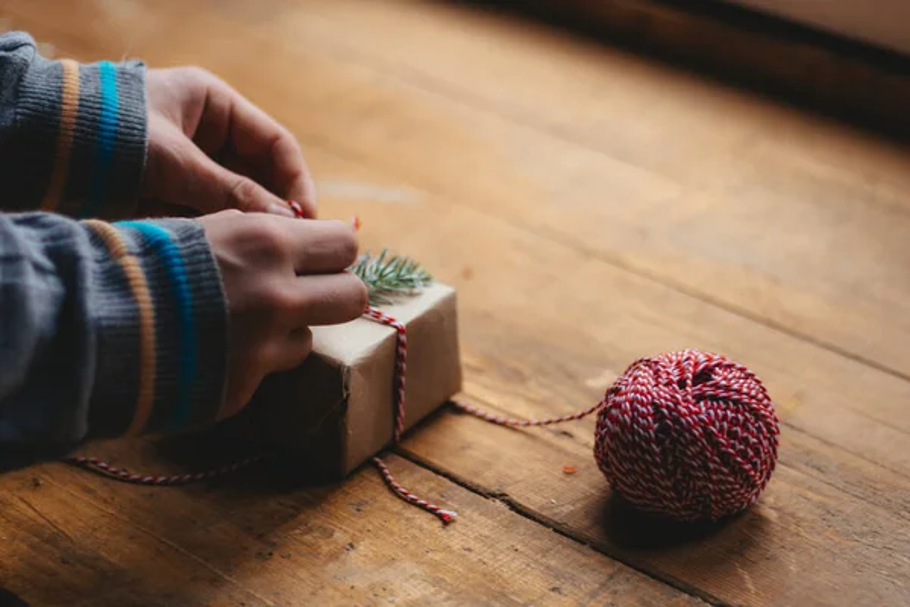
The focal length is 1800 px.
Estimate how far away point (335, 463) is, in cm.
80.9
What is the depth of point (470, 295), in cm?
95.2
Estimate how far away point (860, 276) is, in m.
0.99
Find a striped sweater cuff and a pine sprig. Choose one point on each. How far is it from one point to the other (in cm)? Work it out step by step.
Striped sweater cuff: at (158, 330), depth ≈ 69.7 cm
Pine sprig: at (390, 276), depth ≈ 83.5 cm
Gap across the image ≈ 8.8 cm
Depth gap = 83.5 − 69.7 = 13.8 cm
Distance = √(gap across the image² + depth gap²) = √(8.8² + 13.8²) = 16.4 cm
